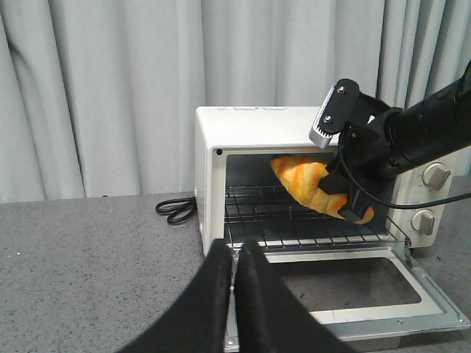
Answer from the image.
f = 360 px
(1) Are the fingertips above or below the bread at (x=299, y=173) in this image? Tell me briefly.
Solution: In the image, the fingertips are below the bread at (x=299, y=173).
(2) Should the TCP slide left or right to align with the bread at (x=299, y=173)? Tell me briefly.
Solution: Right!
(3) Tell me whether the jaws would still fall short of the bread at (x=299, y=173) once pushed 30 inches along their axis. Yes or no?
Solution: no
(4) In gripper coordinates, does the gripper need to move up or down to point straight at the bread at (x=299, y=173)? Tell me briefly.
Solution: Go down.
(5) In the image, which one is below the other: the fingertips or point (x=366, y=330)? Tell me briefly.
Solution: Point (x=366, y=330) appears below the fingertips in the image.
